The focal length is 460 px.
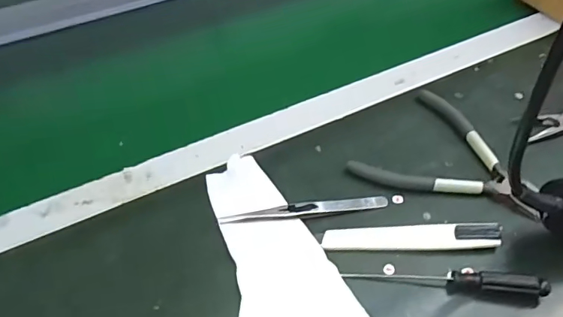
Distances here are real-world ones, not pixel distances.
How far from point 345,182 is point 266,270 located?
10.3cm

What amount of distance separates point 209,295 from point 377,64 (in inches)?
31.85

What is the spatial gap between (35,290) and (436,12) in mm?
912

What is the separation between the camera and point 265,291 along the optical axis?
1.006 feet

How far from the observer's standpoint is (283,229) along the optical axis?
1.107ft

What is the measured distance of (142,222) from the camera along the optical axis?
35.6 centimetres

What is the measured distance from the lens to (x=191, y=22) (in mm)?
939

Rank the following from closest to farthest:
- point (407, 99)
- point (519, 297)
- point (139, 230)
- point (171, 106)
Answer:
point (519, 297)
point (139, 230)
point (407, 99)
point (171, 106)

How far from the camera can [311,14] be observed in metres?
0.986

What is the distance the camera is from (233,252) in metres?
0.327

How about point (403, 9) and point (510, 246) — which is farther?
point (403, 9)

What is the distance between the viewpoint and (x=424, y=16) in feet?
3.192

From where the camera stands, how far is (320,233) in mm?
335

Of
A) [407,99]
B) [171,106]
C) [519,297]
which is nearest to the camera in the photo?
[519,297]

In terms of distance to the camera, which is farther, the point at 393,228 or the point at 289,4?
the point at 289,4

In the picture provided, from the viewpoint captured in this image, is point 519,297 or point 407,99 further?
point 407,99

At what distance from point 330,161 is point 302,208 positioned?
0.062m

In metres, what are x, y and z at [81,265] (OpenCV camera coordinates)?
(-0.146, 0.078, 0.333)

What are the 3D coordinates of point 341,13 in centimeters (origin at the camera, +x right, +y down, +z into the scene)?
(12.9, -31.2, 98.5)

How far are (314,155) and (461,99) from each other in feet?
0.536

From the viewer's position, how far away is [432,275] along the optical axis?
1.046 feet

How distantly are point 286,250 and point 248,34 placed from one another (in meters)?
0.738

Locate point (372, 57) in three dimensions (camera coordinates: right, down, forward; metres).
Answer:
(0.202, -0.224, 1.010)
